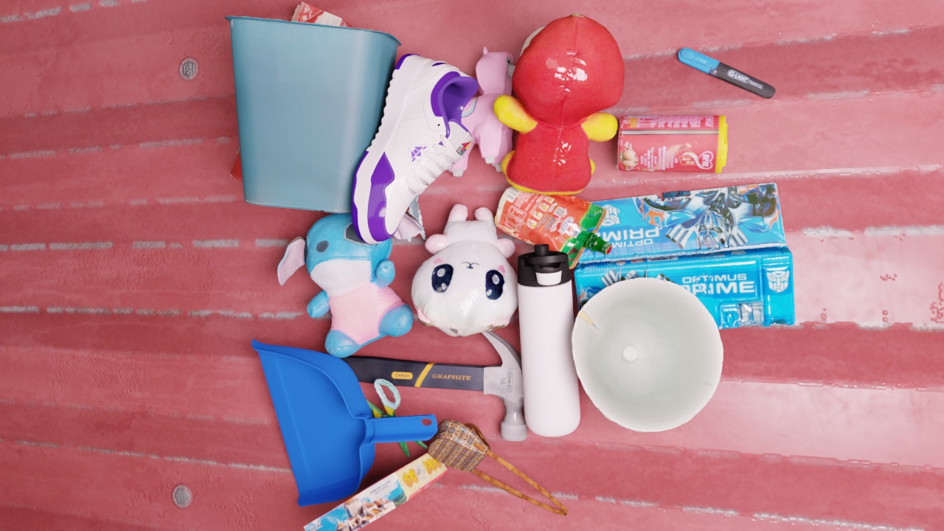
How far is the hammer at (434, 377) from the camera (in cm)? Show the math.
Edges: (342, 359), (527, 432)
Physical span across the line of sight ≈ 26.8 cm
Span in pixels = √((527 − 342)² + (432 − 359)²) = 199 px
Focal length ≈ 680 px
Distance from the camera = focal length × physical span / span in pixels = 680 × 26.8 / 199 = 91.6 cm
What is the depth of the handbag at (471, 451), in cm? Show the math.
Edges: (427, 446), (565, 508)
Physical span across the line of sight ≈ 19.2 cm
Span in pixels = √((565 − 427)² + (508 − 446)²) = 151 px
Distance from the camera = focal length × physical span / span in pixels = 680 × 19.2 / 151 = 86.5 cm
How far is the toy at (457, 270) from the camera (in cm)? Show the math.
Edges: (462, 204), (462, 336)
Physical span across the line of sight ≈ 17.0 cm
Span in pixels = 336 − 204 = 132 px
Distance from the camera = focal length × physical span / span in pixels = 680 × 17.0 / 132 = 87.6 cm
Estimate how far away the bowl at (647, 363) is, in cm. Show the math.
Edges: (647, 278), (647, 431)
Physical span across the line of sight ≈ 17.8 cm
Span in pixels = 431 − 278 = 153 px
Distance from the camera = focal length × physical span / span in pixels = 680 × 17.8 / 153 = 79.1 cm
